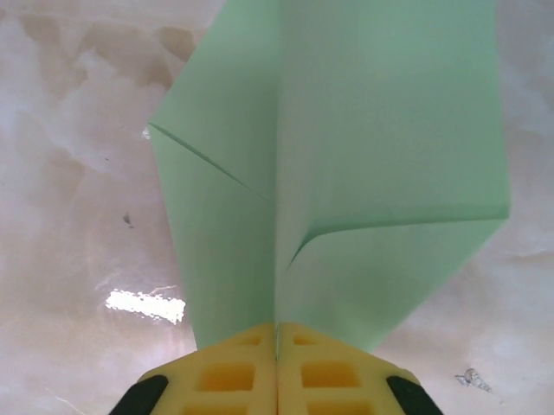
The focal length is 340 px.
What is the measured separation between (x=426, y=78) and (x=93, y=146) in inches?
3.78

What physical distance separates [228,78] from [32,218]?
0.231ft

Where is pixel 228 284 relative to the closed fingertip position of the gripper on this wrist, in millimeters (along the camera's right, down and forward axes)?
(-16, -13, 12)

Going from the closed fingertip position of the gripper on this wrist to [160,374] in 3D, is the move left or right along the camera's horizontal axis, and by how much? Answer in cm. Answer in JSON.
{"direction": "left", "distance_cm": 2.3}

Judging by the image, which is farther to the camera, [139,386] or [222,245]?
[222,245]

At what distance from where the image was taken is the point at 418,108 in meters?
0.10

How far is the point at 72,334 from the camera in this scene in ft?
0.35

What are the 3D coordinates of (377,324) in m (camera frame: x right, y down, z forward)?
(0.033, 0.037, 0.110)

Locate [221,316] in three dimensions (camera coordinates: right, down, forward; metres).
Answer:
(-0.018, 0.033, 0.108)

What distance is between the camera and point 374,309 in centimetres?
10.9

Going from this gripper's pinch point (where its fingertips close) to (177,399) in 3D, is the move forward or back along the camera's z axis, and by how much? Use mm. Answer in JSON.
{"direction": "back", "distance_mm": 37}

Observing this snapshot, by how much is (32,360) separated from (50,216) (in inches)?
1.92

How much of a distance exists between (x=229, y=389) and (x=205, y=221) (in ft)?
0.16

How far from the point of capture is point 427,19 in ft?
0.30

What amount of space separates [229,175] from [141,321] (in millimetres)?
54

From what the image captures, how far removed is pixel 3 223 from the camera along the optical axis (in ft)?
0.32

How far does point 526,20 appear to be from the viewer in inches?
3.68

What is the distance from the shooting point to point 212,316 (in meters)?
0.11

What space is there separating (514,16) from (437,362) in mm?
107

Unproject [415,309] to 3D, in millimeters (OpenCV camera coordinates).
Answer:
(44, 32, 109)

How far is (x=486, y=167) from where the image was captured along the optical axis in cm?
10.1

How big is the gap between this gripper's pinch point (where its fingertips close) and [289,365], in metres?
0.03

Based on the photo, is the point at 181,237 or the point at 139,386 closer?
the point at 139,386

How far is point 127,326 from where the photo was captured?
10.7 cm
